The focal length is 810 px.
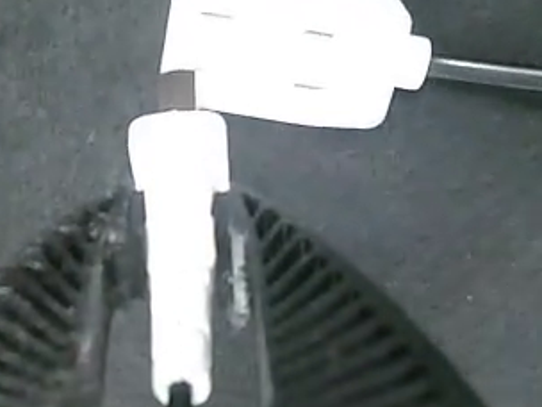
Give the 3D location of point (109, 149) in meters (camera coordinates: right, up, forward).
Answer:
(-0.039, 0.013, 0.193)

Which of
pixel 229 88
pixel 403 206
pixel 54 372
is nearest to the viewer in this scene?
pixel 54 372

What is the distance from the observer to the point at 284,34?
0.161m

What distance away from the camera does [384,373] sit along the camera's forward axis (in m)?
0.095

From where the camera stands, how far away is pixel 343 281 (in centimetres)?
11.0

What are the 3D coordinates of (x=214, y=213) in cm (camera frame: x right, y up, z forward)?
(-0.9, -0.2, 13.2)

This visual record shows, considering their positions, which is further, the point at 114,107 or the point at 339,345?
the point at 114,107

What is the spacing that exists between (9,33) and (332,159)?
8.1cm

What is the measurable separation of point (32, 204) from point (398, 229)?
91 mm

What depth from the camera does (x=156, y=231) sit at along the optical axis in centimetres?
12.8

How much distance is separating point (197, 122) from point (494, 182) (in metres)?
0.096

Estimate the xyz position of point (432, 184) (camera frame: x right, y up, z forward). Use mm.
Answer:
(39, 5, 199)

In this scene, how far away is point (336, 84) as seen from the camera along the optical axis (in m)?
0.167

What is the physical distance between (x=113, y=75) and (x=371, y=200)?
0.228 ft

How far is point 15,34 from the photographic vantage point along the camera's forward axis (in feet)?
0.586

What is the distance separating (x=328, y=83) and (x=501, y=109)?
0.047 m

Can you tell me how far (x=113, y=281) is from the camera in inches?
4.58

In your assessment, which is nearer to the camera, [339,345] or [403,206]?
[339,345]

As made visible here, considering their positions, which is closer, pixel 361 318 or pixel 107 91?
pixel 361 318

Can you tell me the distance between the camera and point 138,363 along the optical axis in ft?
0.738

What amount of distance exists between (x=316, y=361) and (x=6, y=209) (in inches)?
5.01

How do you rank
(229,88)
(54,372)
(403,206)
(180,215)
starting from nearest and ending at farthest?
(54,372), (180,215), (229,88), (403,206)

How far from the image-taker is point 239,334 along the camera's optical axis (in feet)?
0.717
